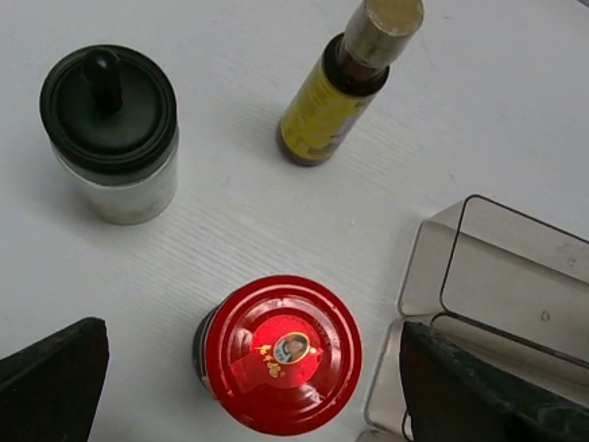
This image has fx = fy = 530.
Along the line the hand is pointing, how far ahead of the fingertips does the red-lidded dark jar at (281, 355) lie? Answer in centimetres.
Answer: Still 2.8cm.
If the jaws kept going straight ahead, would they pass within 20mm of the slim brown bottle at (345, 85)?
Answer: no
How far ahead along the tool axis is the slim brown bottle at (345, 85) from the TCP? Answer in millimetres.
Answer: I'd say 162mm.
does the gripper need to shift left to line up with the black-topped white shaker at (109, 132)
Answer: yes
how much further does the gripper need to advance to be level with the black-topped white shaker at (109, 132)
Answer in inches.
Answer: Close to 4.7in.
